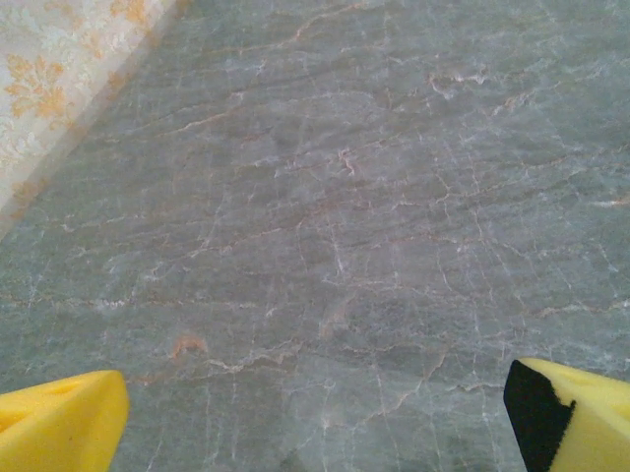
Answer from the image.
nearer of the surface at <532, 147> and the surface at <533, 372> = the surface at <533, 372>
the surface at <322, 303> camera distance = 8 inches
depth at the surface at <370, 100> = 11 inches
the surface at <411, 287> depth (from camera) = 7 inches
